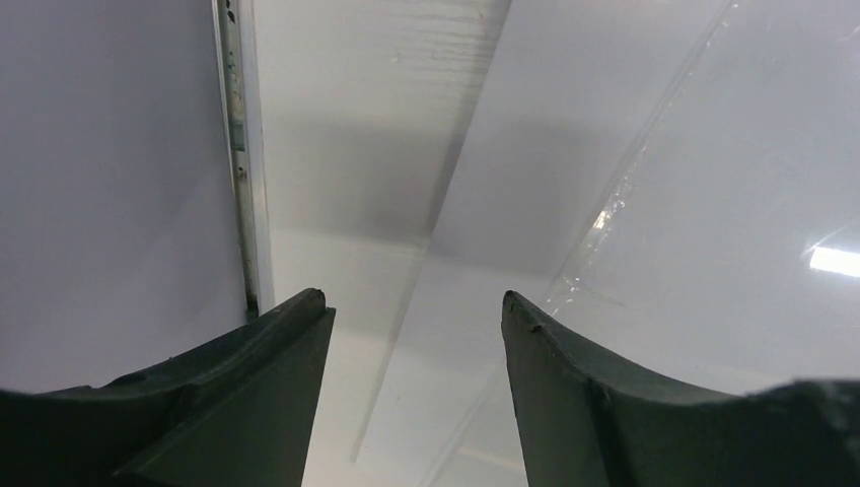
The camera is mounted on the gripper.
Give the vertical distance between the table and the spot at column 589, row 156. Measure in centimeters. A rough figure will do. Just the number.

0

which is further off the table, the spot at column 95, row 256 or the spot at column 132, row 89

spot at column 95, row 256

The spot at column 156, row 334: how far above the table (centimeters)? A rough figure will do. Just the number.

3

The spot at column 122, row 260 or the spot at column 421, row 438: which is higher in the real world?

spot at column 122, row 260

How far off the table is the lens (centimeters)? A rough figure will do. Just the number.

16

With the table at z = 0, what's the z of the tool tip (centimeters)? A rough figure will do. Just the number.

3

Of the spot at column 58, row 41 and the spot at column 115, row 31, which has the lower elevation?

spot at column 115, row 31

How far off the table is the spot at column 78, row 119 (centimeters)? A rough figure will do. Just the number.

4

